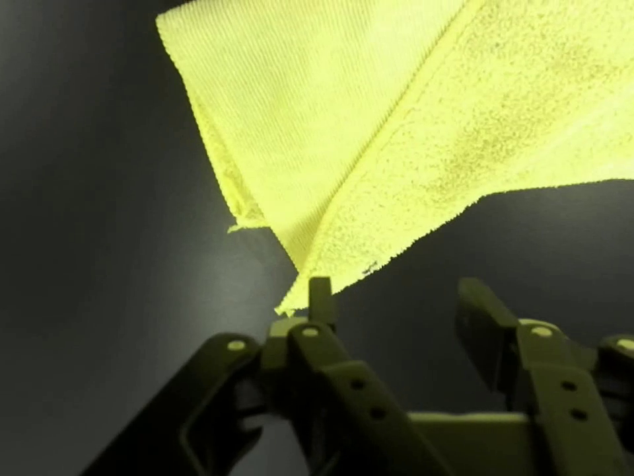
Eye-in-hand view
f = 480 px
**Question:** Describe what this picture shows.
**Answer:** A yellow cloth lies partly folded on a dark, smooth surface, with the dark jaws of a gripper in the foreground.

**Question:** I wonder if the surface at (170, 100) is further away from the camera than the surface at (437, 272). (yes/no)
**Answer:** no

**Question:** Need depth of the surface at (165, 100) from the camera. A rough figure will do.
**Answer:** 9 in

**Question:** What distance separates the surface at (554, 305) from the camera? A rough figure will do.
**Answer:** 11 in

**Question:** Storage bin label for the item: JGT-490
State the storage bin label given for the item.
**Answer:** JGT-490

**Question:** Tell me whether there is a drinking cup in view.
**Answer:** No, there is no drinking cup in view.

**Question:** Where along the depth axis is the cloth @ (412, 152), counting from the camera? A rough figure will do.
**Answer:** 8 in

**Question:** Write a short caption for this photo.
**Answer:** A robot gripper over a yellow cloth on a dark surface.

